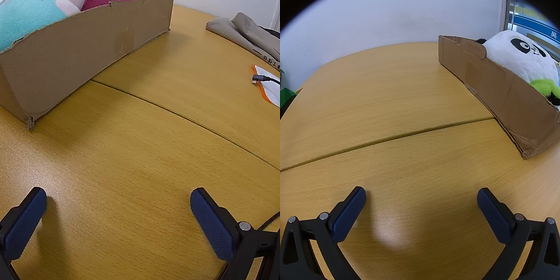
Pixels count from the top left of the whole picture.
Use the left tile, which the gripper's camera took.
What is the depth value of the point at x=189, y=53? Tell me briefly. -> About 10.2 inches.
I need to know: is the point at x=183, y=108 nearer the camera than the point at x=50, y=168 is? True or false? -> False.
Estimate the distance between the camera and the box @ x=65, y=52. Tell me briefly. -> It's roughly 5.0 inches from the lens.
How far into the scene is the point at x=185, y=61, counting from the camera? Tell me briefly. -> Somewhere near 9.4 inches.
